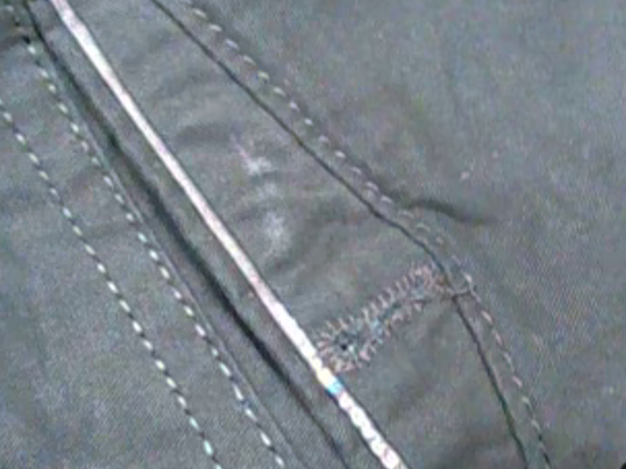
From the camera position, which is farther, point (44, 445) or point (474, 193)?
point (474, 193)

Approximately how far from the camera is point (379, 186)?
0.391 feet

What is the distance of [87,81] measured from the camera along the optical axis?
4.38 inches

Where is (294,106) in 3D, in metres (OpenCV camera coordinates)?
(-0.003, -0.022, 0.119)

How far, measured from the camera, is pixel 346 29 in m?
0.13

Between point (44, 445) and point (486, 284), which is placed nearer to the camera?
point (44, 445)

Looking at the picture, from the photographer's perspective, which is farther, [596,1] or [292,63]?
[596,1]

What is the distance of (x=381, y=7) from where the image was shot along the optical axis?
13.4 cm

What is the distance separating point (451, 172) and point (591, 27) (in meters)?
0.05

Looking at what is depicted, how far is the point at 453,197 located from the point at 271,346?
0.148 feet

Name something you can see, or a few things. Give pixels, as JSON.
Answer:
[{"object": "dark cloth", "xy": [248, 199]}]

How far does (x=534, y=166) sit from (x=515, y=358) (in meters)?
0.04

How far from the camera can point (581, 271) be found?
0.406 feet

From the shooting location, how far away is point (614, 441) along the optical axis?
4.54 inches

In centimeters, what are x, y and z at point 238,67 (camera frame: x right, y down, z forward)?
(-1.3, -2.9, 11.8)

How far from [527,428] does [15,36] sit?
0.11 m

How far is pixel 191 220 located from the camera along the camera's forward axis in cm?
10.6

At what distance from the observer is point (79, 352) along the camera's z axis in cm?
9.9
